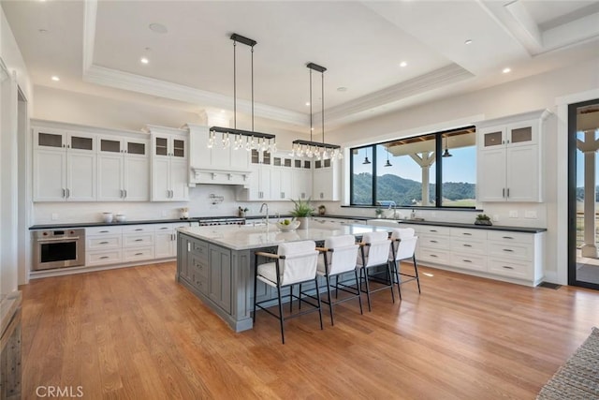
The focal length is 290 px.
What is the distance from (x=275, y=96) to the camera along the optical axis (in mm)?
6090

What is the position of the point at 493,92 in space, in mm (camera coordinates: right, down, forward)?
(3327, -1844, 4945)

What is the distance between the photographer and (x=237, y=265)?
2.88 metres

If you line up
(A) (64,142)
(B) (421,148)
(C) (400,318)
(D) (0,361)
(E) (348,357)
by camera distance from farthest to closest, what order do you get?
1. (B) (421,148)
2. (A) (64,142)
3. (C) (400,318)
4. (E) (348,357)
5. (D) (0,361)

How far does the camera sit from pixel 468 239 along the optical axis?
15.9 feet

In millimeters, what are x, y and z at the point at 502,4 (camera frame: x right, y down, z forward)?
(2128, -2054, 3031)

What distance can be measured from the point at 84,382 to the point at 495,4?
16.4 feet

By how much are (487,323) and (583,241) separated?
2.62 meters

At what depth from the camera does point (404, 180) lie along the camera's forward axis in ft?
21.8

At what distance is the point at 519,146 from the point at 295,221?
3702 millimetres

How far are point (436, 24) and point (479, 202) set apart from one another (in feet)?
10.4

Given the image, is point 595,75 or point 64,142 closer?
point 595,75

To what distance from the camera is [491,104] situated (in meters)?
4.96

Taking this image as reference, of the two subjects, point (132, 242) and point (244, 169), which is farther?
point (244, 169)

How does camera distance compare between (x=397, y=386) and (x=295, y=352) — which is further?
(x=295, y=352)

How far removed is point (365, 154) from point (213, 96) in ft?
13.0

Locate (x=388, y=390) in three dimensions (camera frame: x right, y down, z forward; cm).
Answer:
(61, 131, 198)

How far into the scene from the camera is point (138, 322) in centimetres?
304

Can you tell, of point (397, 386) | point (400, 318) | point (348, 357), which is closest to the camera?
point (397, 386)

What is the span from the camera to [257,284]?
10.5 ft

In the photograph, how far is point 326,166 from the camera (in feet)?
26.8

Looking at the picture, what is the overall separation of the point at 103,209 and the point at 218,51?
12.5ft

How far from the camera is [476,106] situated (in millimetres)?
5160
